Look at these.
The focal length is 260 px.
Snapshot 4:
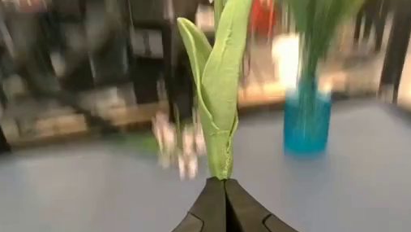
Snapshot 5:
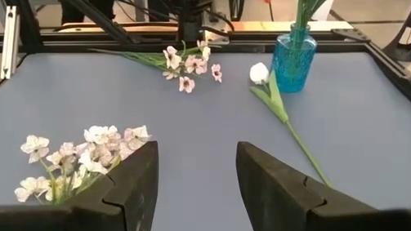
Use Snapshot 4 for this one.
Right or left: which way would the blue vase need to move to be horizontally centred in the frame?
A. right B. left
B
